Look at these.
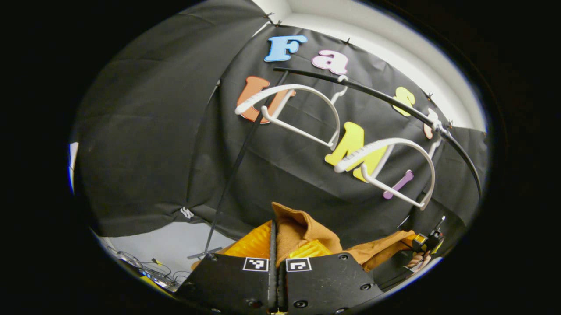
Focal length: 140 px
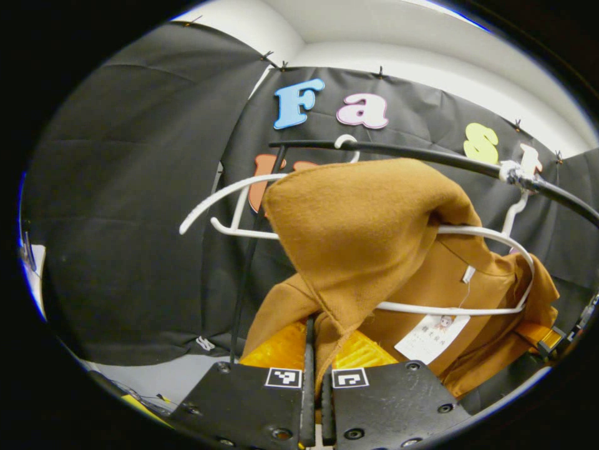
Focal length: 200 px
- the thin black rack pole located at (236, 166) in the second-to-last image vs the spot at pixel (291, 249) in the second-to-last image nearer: the spot at pixel (291, 249) in the second-to-last image
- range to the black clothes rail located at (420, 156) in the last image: 18.0 cm
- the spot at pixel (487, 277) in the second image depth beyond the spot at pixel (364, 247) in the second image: 2.8 cm
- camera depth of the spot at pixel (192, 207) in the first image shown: 90.8 cm
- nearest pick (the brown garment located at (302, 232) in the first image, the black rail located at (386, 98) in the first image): the brown garment
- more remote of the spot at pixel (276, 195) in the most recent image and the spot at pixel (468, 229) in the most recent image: the spot at pixel (468, 229) in the most recent image
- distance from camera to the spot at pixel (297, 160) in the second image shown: 76.0 cm
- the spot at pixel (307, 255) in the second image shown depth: 8.8 cm
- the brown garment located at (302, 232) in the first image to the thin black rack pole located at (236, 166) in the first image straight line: 34.6 cm
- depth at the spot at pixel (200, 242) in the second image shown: 83.5 cm
